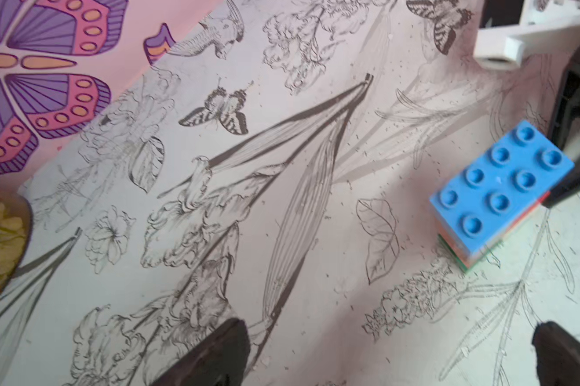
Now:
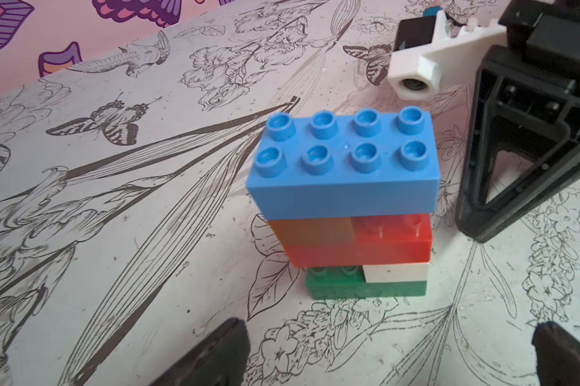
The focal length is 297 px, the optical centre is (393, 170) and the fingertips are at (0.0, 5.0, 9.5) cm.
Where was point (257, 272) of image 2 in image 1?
[369, 249]
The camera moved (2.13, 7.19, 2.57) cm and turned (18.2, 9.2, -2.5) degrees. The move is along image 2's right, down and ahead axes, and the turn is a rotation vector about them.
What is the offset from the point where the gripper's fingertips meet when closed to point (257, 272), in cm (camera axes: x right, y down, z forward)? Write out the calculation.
In image 1: (369, 249)
Lens distortion: small
With the camera's turn undone = (369, 249) rotated by (-18.2, -9.2, 2.5) degrees = (305, 366)
Parallax in y = 366 - 272 = 94 px
Pixels from centre = 366 - 170 = 196 px
Depth = (focal length * move down - pixels from centre * move ahead) / parallax = (297 * 7.19 - 196 * 2.57) / 94 = (2135.43 - 503.72) / 94 = 1631.71 / 94 = 17.4 cm
Right of the camera: about -7.9 cm
Down from the camera: about 5.6 cm
Offset = (right, down, depth) - fingertips = (-7.9, 5.6, 17.4) - (0.0, 5.0, 9.5) = (-7.9, 0.6, 7.9) cm
Between the fingers? no
